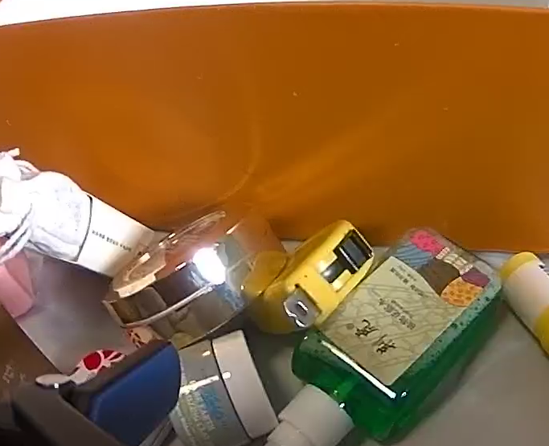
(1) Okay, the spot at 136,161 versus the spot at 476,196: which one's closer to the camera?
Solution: spot at 476,196
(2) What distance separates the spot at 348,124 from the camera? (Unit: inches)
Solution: 8.9
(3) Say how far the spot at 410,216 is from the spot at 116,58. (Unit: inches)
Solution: 5.5
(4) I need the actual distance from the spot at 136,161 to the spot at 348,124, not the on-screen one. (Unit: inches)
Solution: 4.1
